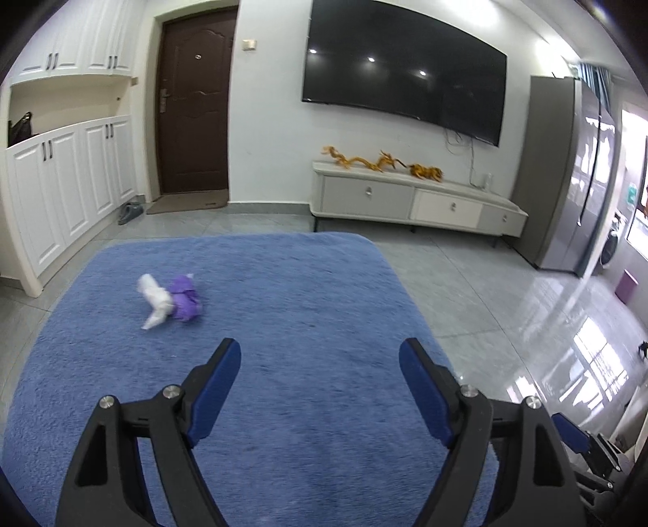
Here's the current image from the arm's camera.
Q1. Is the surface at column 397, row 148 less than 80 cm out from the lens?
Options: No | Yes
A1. No

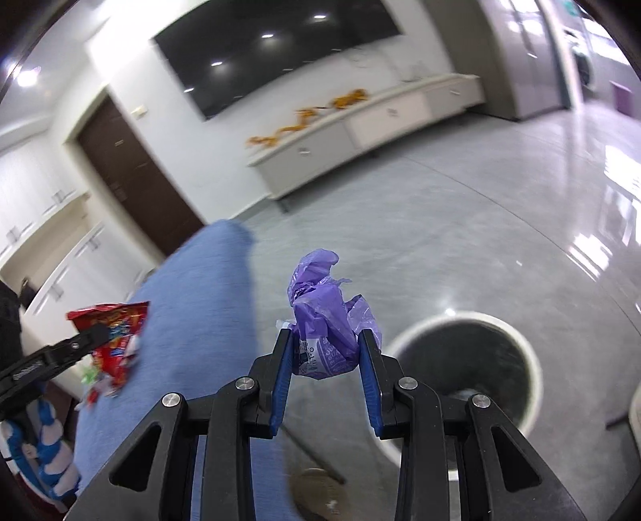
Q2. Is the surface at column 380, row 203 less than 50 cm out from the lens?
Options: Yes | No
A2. No

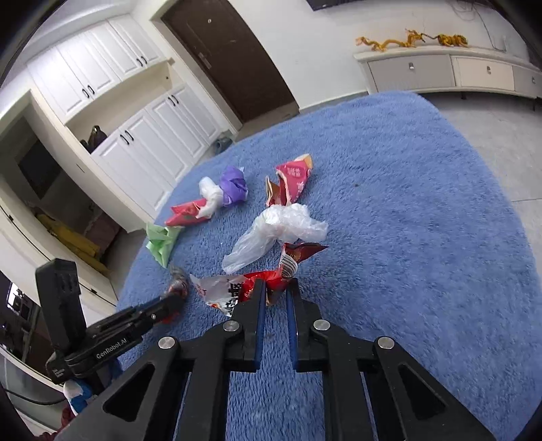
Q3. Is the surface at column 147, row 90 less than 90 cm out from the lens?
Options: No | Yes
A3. No

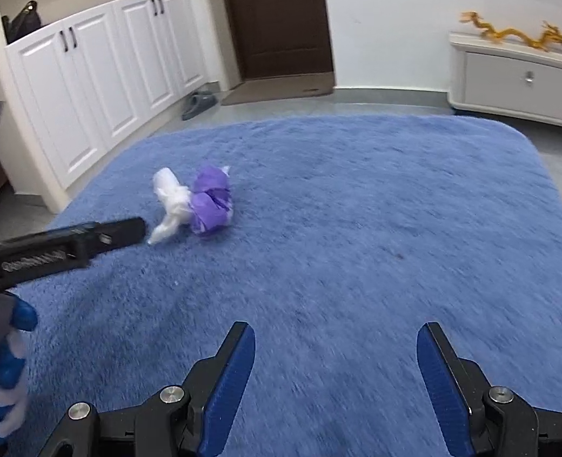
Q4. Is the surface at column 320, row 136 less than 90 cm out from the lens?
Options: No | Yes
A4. Yes

